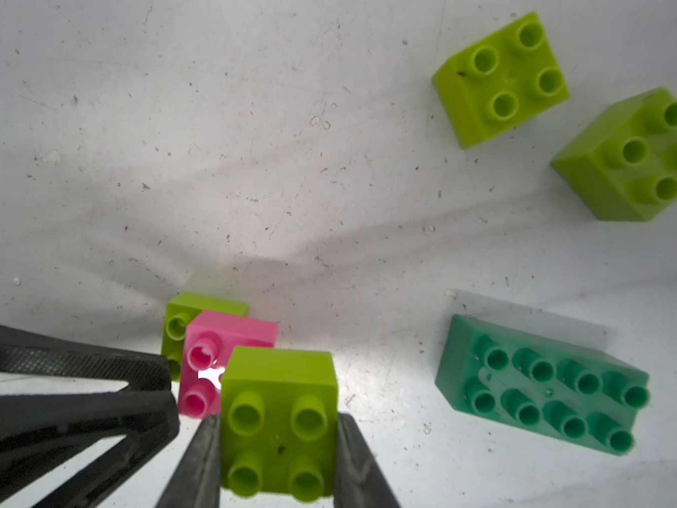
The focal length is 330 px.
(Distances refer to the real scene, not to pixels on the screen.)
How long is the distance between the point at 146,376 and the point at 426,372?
116 millimetres

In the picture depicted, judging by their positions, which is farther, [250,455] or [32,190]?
[32,190]

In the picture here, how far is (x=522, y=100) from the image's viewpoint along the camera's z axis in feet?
0.429

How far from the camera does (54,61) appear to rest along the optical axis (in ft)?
0.430

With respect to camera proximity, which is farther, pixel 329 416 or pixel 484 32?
pixel 484 32

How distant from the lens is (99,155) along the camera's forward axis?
0.448 ft

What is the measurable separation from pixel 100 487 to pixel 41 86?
15.8 centimetres

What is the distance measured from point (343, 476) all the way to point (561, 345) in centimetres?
11.3

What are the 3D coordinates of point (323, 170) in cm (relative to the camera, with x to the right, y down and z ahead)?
(-0.7, -3.4, 14.5)

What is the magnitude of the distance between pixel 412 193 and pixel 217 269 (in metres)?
0.091

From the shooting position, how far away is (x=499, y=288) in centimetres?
15.6

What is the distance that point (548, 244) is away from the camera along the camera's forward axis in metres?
0.155

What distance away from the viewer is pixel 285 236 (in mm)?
147

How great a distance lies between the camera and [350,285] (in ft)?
0.495

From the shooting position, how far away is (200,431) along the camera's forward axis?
0.268 feet

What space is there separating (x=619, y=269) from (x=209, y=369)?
6.58 inches

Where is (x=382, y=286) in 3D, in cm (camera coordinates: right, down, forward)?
(1.8, 1.3, 15.2)

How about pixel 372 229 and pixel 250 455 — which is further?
pixel 372 229

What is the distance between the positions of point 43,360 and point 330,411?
0.096 metres

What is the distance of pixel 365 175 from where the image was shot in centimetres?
14.7

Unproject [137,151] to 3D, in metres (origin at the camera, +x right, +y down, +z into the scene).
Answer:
(-0.092, -0.044, 0.138)
